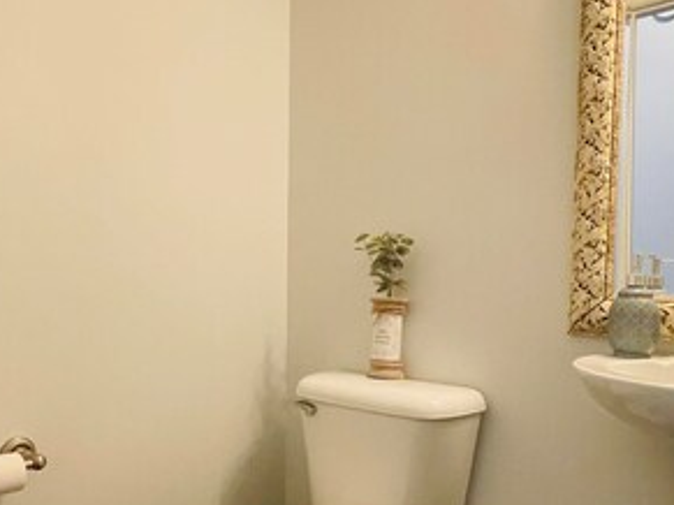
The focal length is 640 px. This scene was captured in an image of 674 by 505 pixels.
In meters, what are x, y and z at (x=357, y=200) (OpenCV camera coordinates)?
(0.06, -0.13, 1.74)

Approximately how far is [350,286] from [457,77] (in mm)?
589

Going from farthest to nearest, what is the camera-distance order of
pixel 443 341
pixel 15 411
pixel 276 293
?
pixel 276 293 → pixel 443 341 → pixel 15 411

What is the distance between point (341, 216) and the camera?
1771 mm

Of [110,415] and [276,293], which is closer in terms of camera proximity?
[110,415]

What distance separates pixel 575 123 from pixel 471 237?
0.33m

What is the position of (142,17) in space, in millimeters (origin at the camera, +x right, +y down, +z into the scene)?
(-456, -542, 1554)

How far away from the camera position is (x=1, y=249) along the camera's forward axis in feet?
4.20

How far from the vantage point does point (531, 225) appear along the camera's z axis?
56.9 inches

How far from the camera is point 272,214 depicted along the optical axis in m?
1.86

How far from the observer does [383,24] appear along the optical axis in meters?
1.72

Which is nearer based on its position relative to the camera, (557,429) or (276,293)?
(557,429)

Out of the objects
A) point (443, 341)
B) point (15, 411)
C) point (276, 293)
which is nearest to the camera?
point (15, 411)

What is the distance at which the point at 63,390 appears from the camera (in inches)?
53.6

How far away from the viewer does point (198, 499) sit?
63.8 inches

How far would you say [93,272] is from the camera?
56.3 inches

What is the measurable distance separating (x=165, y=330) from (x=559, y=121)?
104 cm

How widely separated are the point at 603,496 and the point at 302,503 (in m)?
0.86

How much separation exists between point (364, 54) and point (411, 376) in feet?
2.82

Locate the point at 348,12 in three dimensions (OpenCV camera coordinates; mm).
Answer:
(32, -638, 1795)

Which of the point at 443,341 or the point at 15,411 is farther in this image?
the point at 443,341

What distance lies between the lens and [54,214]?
4.48ft

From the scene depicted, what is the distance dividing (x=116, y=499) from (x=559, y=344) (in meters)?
1.07
